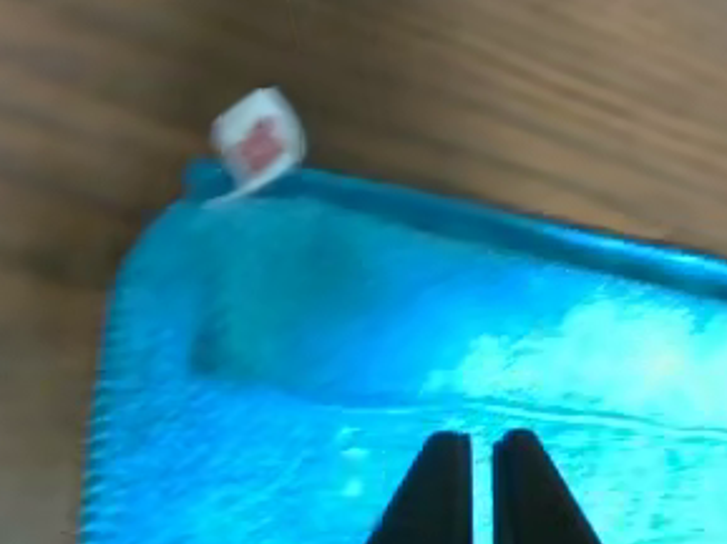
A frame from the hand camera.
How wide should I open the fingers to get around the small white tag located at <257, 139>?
1.8 cm

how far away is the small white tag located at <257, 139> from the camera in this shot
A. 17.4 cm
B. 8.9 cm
A

